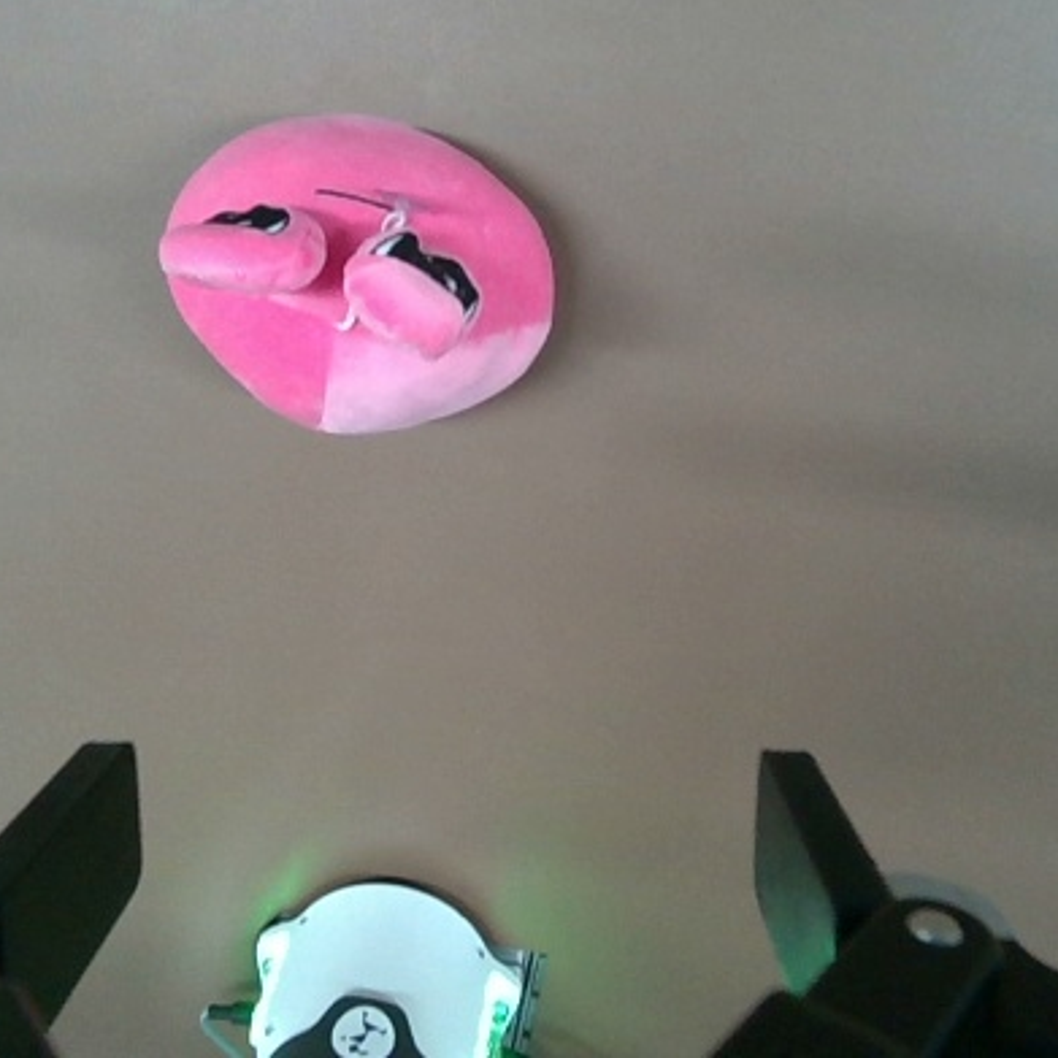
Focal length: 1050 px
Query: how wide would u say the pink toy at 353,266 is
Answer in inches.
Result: 6.5 inches
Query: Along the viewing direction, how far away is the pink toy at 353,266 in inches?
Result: 15.5 inches
